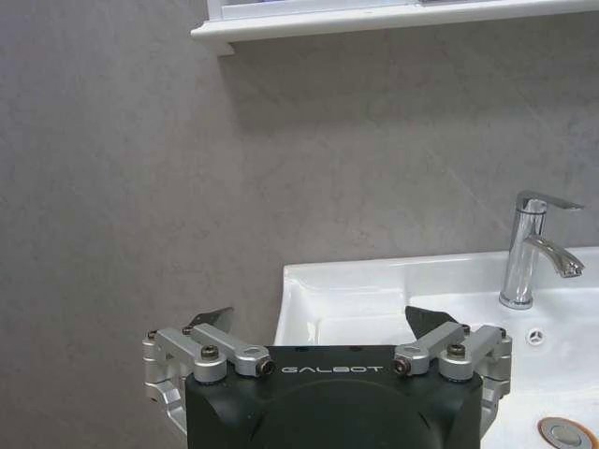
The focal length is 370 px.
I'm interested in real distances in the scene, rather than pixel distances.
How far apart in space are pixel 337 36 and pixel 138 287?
1.888 ft

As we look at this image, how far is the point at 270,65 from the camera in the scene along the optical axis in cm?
58.5

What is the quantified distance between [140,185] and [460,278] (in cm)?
59.2

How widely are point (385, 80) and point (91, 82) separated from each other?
485 millimetres

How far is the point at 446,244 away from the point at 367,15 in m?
0.405

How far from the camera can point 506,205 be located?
64.0cm

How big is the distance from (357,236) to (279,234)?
0.140 meters

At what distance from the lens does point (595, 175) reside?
2.038 ft

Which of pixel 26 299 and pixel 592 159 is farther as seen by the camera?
pixel 26 299

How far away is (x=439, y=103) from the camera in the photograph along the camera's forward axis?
593 mm

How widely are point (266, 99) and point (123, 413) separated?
0.735 meters

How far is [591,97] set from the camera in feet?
1.919

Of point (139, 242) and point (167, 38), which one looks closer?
point (167, 38)

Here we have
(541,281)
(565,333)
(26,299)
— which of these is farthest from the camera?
(26,299)

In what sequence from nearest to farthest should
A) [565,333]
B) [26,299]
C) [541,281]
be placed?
[565,333]
[541,281]
[26,299]

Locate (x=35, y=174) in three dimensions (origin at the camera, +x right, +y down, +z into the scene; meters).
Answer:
(-0.478, -0.102, 0.656)

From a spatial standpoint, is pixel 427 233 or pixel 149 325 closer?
pixel 427 233

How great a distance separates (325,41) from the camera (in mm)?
571

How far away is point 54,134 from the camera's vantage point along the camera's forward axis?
0.634 metres

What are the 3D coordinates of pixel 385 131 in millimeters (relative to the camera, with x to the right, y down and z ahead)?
(141, -165, 609)

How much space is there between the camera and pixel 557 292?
0.640 meters

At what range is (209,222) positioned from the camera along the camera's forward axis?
0.667 metres

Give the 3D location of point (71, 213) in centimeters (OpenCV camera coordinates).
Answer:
(-42.3, -3.2, 67.4)
